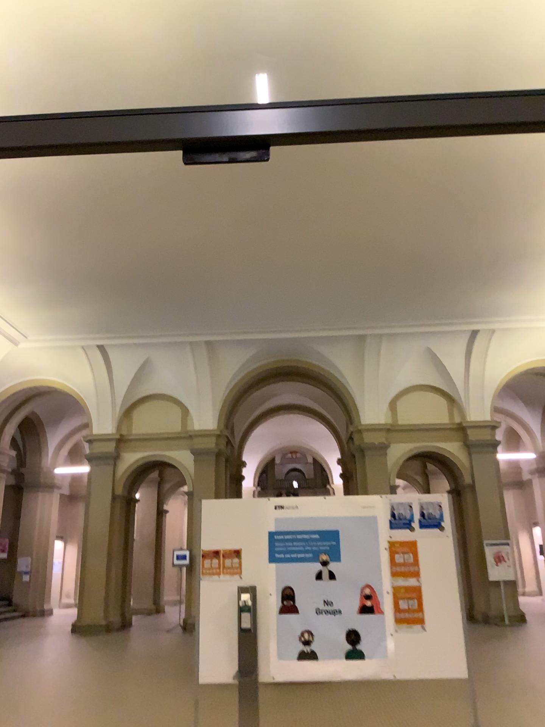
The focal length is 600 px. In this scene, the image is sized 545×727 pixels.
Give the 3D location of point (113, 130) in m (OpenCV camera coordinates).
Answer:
(-0.35, -0.50, 1.35)

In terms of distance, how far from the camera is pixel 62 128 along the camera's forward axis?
1367mm

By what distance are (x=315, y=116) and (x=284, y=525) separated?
345 cm

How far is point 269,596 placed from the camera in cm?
416

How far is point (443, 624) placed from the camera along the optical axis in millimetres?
4062

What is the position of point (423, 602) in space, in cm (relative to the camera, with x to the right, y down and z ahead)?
(103, 168, 411)

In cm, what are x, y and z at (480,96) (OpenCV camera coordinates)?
(47, -58, 135)

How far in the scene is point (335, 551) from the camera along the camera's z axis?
4.25m

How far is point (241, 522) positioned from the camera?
434 cm

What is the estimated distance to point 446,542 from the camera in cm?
421

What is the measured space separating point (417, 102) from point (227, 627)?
12.2 ft

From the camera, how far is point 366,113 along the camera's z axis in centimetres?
133

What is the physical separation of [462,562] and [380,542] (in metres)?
0.60

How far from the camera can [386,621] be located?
4.08m

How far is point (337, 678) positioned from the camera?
3979 millimetres

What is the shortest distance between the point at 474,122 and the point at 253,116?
0.49 m
